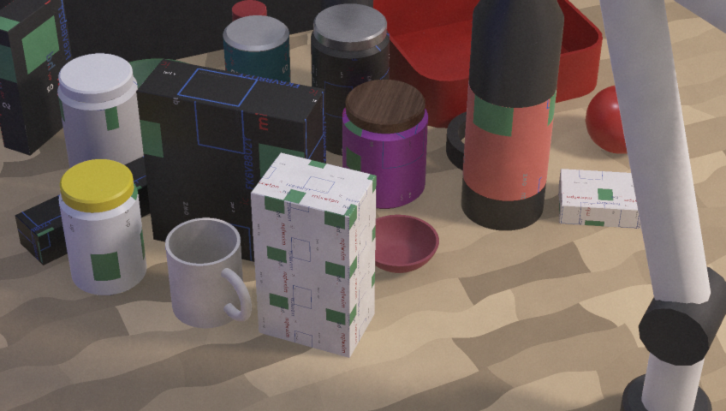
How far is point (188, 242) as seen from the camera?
132.8 cm

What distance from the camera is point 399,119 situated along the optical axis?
1.392 m

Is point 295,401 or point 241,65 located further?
point 241,65

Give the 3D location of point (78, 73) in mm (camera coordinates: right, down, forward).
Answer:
(-297, -138, 1429)

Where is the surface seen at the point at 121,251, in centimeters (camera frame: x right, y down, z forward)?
(-23.1, 4.4, 131.6)

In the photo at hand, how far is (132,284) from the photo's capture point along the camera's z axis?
4.421 feet

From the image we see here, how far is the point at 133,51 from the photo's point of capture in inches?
77.83

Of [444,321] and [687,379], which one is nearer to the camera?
[687,379]

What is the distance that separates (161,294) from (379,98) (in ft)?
0.992

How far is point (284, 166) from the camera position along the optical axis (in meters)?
1.233

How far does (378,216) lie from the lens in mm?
1449

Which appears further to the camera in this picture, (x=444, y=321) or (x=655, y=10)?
(x=444, y=321)

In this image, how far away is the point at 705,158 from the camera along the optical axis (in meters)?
1.532

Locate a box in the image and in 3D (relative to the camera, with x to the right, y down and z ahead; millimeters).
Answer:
[314,253], at (-43, 42, 1218)

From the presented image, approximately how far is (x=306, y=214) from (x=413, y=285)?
0.209m

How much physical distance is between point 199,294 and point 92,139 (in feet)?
0.816

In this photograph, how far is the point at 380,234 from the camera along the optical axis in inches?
55.33

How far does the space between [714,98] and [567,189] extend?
0.293 meters
